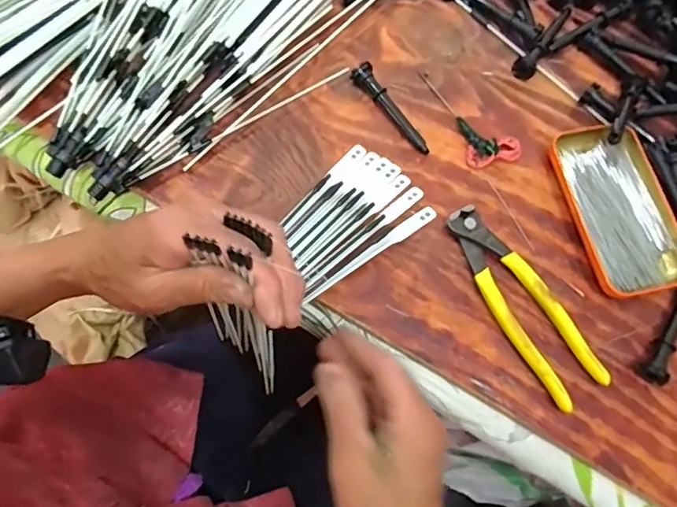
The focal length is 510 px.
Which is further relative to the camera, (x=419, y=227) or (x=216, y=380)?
(x=216, y=380)

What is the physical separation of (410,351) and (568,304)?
5.29 inches

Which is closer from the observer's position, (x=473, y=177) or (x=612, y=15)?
(x=473, y=177)

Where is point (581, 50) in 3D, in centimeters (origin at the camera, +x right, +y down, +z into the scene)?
(23.0, -19.2, 48.6)

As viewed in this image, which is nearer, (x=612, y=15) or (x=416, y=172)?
(x=416, y=172)

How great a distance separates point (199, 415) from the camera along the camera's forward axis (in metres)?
0.520

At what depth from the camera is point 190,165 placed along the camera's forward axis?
1.360 feet

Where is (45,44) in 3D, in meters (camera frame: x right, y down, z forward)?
(-0.232, -0.165, 0.406)

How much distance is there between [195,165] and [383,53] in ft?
0.649

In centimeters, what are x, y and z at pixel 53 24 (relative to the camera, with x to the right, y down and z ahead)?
(-22.4, -18.0, 40.3)

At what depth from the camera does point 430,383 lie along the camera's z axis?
395 mm

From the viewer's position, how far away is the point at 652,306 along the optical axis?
1.352 feet

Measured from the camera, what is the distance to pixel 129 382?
1.726 ft

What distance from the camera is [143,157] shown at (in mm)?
393

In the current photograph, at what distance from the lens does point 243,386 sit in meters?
0.528

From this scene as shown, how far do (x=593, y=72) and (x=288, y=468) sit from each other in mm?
514

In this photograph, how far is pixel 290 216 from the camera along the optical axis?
400 mm

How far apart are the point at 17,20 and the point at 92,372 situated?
0.332m

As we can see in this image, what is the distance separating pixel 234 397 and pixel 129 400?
10.5cm

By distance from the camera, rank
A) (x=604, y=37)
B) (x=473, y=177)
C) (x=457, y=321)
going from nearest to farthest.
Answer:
(x=457, y=321), (x=473, y=177), (x=604, y=37)

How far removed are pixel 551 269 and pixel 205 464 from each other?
36.3 cm

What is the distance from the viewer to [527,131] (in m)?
0.454

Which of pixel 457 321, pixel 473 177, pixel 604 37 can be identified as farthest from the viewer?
pixel 604 37
